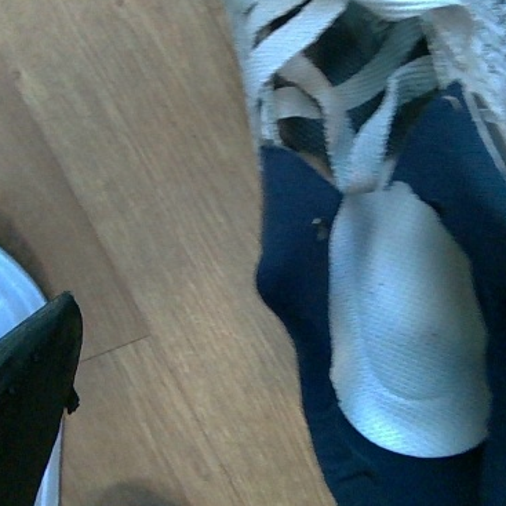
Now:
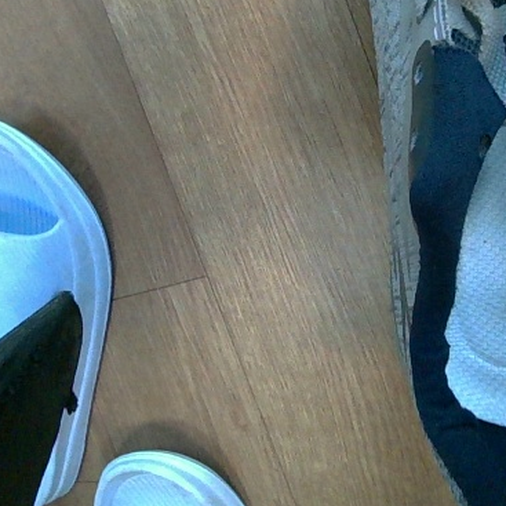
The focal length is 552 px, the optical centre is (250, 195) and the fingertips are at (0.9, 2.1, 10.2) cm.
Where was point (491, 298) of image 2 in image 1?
[395, 337]
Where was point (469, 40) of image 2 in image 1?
[313, 121]
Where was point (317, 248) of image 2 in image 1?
[248, 297]
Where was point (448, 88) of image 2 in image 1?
[275, 187]
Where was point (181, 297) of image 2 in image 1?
[129, 357]
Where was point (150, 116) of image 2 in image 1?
[75, 188]
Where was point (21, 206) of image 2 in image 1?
out of view
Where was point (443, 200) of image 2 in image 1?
[285, 291]
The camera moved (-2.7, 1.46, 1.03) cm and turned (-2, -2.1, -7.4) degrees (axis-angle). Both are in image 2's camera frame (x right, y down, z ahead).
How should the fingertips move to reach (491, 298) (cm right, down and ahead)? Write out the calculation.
In image 1: (395, 337)
Lens distortion: small
Without the rotation = (395, 337) rotated by (2, 2.1, 7.4) degrees = (397, 337)
Disparity in x = 397 - 491 = -94 px
Pixels from centre = 397 - 250 = 147 px
Depth = (focal length * move right - pixels from centre * move ahead) / disparity = (552 * (-2.7) - 147 * 1.03) / (-94) = (-1490.4 - 151.41) / (-94) = -1641.81 / (-94) = 17.5 cm
Right of the camera = (x - centre x) * depth / focal length = (491 - 250) * 17.5 / 552 = 7.6 cm
Down from the camera = (y - centre y) * depth / focal length = (298 - 195) * 17.5 / 552 = 3.3 cm
From the fingertips = (right, down, depth) - fingertips = (7.6, 3.3, 17.5) - (0.9, 2.1, 10.2) = (6.7, 1.2, 7.3) cm
Between the fingers? no
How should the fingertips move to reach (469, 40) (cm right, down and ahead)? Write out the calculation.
In image 1: (313, 121)
Lens distortion: small
Without the rotation = (313, 121) rotated by (2, 2.1, 7.4) degrees = (344, 111)
Disparity in x = 344 - 469 = -125 px
Pixels from centre = 344 - 250 = 94 px
Depth = (focal length * move right - pixels from centre * move ahead) / disparity = (552 * (-2.7) - 94 * 1.03) / (-125) = (-1490.4 - 96.82) / (-125) = -1587.22 / (-125) = 12.7 cm
Right of the camera = (x - centre x) * depth / focal length = (469 - 250) * 12.7 / 552 = 5.0 cm
Down from the camera = (y - centre y) * depth / focal length = (40 - 195) * 12.7 / 552 = -3.6 cm
From the fingertips = (right, down, depth) - fingertips = (5.0, -3.6, 12.7) - (0.9, 2.1, 10.2) = (4.1, -5.7, 2.5) cm
Between the fingers? no
